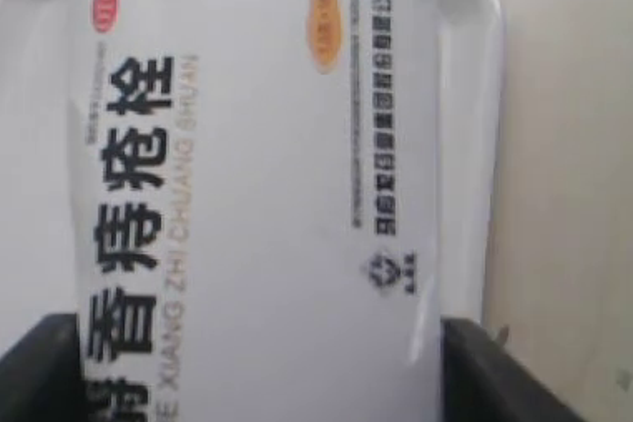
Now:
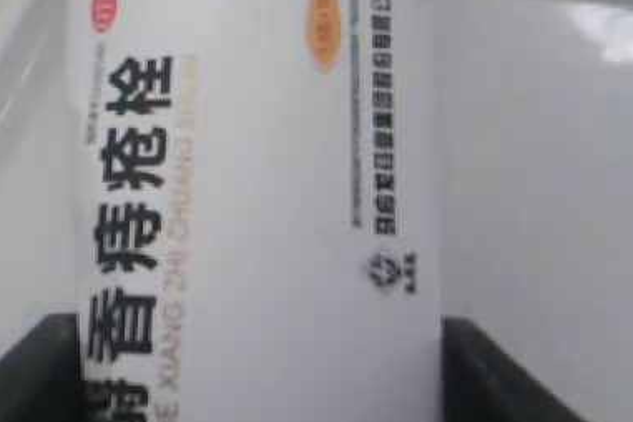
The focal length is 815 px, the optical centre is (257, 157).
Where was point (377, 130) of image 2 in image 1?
moved
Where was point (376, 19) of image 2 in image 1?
moved
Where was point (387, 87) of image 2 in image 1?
moved
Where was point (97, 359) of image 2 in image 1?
moved
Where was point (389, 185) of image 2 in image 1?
moved
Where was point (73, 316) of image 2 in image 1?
on the gripper
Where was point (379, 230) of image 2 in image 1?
moved
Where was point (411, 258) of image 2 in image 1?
moved
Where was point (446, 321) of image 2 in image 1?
on the gripper
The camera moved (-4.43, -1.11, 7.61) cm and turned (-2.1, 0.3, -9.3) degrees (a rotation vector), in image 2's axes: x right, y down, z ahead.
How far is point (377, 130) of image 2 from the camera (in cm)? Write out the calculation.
Same point in image 1: it moved, so can't triangulate
Estimated depth ~ 11.4 cm
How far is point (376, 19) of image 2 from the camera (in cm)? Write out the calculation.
Same point in image 1: it moved, so can't triangulate
Estimated depth ~ 11.8 cm
